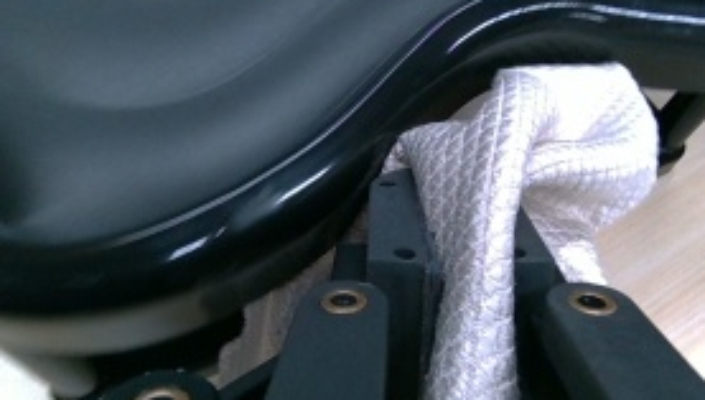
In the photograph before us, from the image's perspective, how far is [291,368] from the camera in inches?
2.40

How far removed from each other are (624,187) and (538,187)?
1.9cm

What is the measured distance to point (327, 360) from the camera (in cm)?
6.2

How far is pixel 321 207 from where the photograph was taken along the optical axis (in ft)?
0.321

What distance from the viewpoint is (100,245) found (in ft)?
0.318

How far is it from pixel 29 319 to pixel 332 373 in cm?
6.3

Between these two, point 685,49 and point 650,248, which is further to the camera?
point 650,248

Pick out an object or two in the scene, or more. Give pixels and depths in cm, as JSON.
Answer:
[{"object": "white woven cloth", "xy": [502, 266], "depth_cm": 8.0}]

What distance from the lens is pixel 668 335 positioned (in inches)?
8.17

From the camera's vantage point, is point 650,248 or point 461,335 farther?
point 650,248

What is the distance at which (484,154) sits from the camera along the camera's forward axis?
0.290 feet

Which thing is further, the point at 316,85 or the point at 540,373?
the point at 316,85

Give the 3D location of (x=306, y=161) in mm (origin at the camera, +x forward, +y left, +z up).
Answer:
(110, 9, 8)

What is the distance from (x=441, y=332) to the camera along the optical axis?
0.078m

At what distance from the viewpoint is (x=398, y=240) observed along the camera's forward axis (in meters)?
0.084

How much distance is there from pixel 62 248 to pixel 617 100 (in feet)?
0.351

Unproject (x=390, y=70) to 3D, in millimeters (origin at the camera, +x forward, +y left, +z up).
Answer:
(118, -8, 28)

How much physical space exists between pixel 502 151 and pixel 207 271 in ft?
0.183
